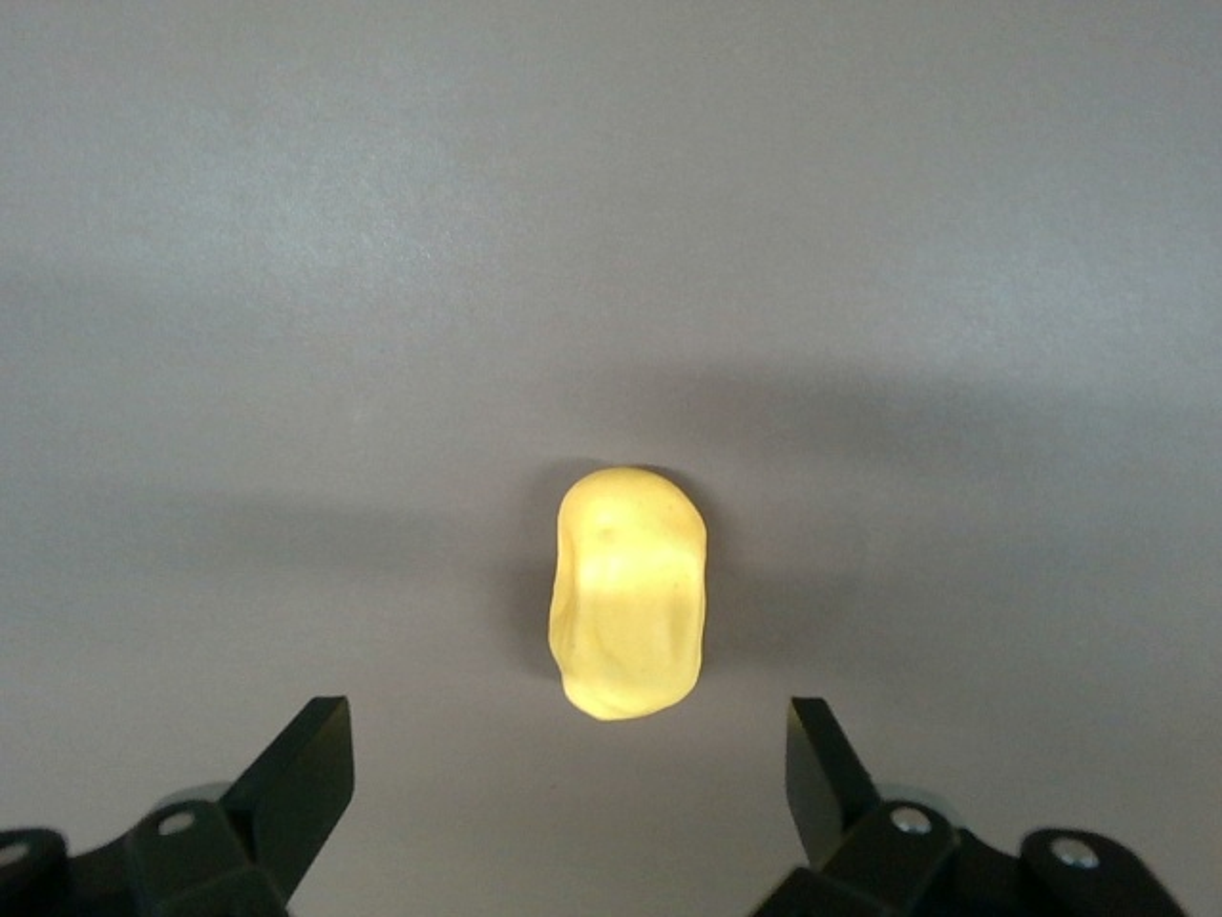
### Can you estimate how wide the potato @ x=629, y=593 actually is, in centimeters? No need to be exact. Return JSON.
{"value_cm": 5}

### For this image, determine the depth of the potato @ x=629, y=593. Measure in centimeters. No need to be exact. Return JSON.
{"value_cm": 24}

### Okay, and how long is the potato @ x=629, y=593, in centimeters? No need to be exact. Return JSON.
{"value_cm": 9}

